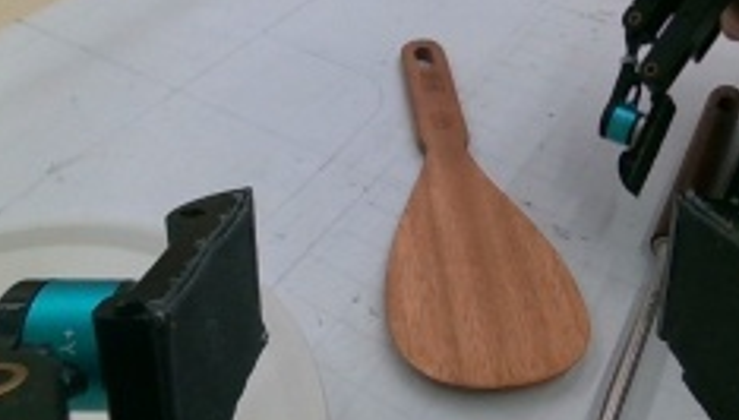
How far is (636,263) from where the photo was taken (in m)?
0.283

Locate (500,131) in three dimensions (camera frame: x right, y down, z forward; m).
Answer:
(0.067, -0.040, 0.344)

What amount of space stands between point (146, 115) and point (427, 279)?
0.581ft

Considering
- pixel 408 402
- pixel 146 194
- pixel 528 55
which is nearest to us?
pixel 408 402

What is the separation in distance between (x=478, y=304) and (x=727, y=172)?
0.146 metres

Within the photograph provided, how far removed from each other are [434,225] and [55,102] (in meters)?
0.212

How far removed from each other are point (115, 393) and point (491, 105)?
309mm

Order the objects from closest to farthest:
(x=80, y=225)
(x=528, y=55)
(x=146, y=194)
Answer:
(x=80, y=225), (x=146, y=194), (x=528, y=55)

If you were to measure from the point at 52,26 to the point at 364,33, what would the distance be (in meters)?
0.186

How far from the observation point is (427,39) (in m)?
0.389

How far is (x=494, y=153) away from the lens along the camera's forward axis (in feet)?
1.091

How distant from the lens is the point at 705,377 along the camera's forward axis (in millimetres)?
91

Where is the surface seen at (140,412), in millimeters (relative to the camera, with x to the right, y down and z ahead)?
(-24, 21, 72)

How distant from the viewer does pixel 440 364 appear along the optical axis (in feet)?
0.785

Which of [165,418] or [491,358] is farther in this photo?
[491,358]

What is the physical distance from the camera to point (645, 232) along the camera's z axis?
0.970ft

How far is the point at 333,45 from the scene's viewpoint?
398mm

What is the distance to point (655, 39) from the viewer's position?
0.266 m

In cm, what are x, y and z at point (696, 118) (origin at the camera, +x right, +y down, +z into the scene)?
(17.3, -4.8, 35.4)

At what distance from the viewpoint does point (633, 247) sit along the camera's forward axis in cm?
28.9

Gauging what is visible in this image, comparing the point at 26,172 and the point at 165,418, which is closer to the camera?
the point at 165,418

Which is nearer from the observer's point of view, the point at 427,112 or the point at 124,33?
the point at 427,112

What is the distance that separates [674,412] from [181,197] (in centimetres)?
21.8
